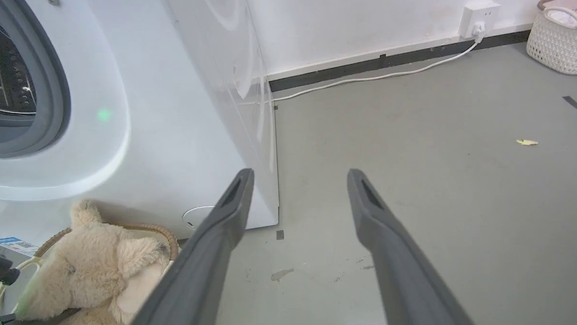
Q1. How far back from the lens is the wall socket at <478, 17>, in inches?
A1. about 27 in

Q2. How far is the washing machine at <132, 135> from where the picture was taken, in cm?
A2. about 28 cm

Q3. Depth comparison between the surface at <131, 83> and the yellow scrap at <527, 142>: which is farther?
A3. the yellow scrap at <527, 142>

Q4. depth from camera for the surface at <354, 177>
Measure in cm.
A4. about 10 cm

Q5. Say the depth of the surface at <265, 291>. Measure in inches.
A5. about 17 in

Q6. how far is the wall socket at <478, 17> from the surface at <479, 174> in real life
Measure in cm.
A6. about 52 cm

